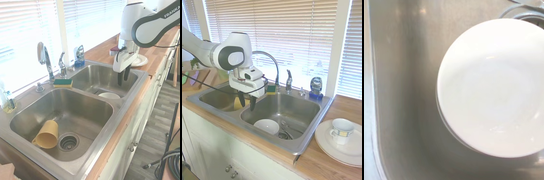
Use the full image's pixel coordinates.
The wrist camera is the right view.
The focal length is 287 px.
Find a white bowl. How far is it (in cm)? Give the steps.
Position in the image: (506, 87)
Opposite edges: (495, 156), (518, 19)
Apparent size = √((518 − 495)² + (156 − 19)²) = 139 px
Real size ≈ 14.5 cm
Distance from the camera = focal length × real size ÷ apparent size = 287 × 14.5 ÷ 139 = 29.9 cm
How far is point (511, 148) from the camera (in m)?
0.303
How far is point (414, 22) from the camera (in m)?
0.396
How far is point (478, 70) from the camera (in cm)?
32.0
